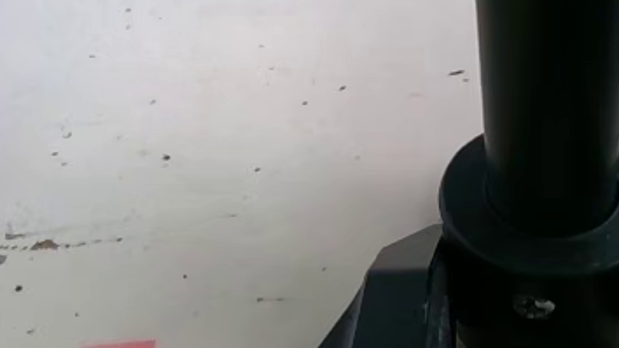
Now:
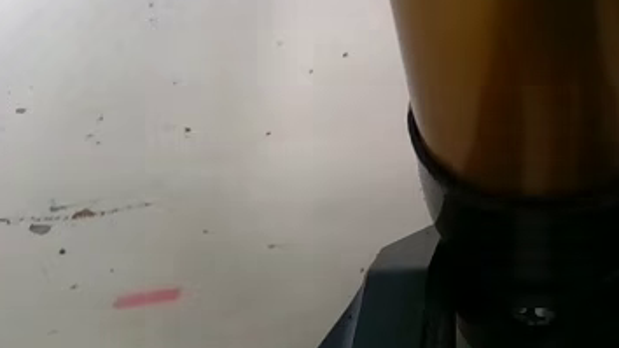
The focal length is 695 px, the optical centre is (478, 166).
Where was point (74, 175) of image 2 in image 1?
[34, 199]
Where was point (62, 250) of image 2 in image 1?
[18, 287]
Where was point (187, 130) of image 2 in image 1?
[166, 158]
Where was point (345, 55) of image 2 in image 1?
[342, 88]
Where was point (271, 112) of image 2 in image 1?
[261, 145]
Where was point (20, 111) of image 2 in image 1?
out of view
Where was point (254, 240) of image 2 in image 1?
[240, 292]
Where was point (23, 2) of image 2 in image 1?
out of view
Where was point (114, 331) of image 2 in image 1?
out of view
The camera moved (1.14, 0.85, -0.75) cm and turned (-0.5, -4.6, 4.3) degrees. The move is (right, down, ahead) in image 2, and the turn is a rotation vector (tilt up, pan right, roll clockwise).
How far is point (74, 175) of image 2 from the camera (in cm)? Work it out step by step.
Same point in image 1: (34, 199)
Lens distortion: small
Without the rotation = (34, 199) rotated by (0.5, 4.6, -4.3) degrees = (112, 221)
Disparity in y = 221 - 175 = 46 px
Pixels from centre = 221 - 166 = 55 px
Depth = (focal length · move down - pixels from centre · move ahead) / disparity = (695 · 0.85 - 55 · (-0.75)) / 46 = (590.75 - (-41.25)) / 46 = 632 / 46 = 13.7 cm
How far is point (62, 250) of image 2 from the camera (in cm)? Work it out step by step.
Same point in image 1: (18, 287)
Lens distortion: too large to triangulate
Estimated depth ≈ 12.3 cm
